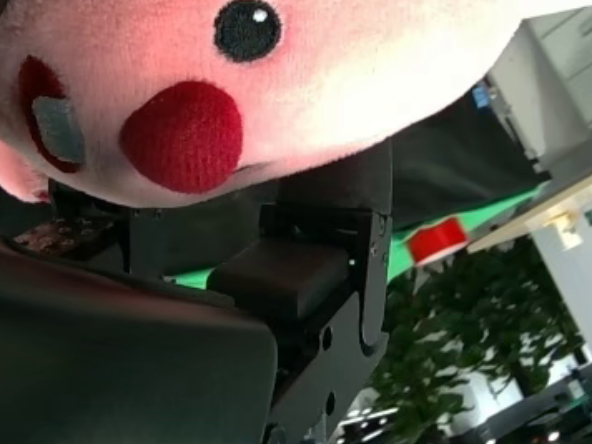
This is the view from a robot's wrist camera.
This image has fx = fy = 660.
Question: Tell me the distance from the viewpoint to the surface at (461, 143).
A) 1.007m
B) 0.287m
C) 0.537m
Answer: A) 1.007m

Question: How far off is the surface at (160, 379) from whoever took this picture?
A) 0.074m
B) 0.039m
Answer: A) 0.074m

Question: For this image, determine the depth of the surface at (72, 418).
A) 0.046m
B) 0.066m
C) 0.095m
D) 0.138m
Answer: B) 0.066m

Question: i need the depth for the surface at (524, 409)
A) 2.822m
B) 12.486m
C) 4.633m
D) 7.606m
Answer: C) 4.633m

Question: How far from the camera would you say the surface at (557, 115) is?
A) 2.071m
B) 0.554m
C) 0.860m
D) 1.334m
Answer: A) 2.071m

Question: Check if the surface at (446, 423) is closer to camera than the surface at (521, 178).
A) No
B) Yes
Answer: A) No

